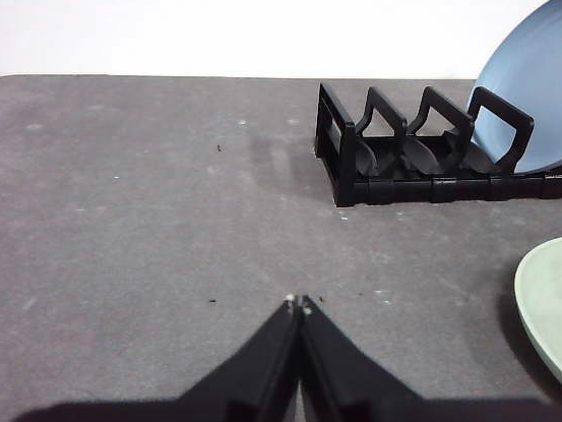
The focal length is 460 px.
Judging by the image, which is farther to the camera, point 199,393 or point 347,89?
point 347,89

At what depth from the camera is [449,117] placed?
1.431ft

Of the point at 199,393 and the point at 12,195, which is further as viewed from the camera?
the point at 12,195

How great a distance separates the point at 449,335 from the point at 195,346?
15.5cm

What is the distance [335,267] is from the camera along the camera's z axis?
0.34 metres

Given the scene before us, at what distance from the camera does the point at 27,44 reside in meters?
0.69

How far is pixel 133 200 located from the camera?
16.01 inches

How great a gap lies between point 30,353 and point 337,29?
0.64m

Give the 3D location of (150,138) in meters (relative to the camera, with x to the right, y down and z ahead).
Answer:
(-0.145, -0.080, 0.523)

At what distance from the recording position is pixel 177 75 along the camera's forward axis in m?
0.74

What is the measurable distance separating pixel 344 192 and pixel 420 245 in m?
0.08

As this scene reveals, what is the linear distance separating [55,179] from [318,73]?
0.47 m

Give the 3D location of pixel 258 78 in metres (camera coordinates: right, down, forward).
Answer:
(-0.035, -0.209, 0.736)

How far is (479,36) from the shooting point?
764 millimetres

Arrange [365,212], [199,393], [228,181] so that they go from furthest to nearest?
[228,181], [365,212], [199,393]

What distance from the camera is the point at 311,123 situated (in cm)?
58.5

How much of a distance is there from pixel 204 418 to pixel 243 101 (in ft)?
2.02

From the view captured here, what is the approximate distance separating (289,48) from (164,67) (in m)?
0.20

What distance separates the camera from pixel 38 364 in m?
0.26

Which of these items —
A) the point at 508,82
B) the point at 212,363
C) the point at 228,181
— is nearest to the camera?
the point at 212,363

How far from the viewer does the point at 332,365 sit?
3.50 inches

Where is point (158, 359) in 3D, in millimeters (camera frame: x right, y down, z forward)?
(-69, 84, 262)

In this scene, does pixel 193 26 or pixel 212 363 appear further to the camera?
pixel 193 26
